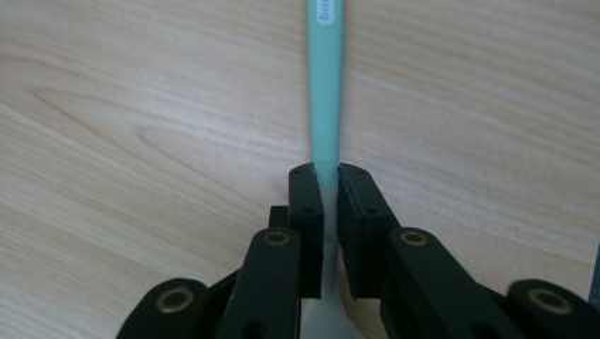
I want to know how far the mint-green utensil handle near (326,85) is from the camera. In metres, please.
About 0.097 metres from the camera.
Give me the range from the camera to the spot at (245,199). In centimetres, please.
Its depth is about 12.2 centimetres.
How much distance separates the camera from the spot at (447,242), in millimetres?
118 millimetres or so.
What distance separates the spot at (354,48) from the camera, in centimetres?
About 12.7 centimetres.
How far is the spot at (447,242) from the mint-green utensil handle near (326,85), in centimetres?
About 7.6 centimetres apart.
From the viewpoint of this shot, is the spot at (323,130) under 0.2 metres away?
Yes
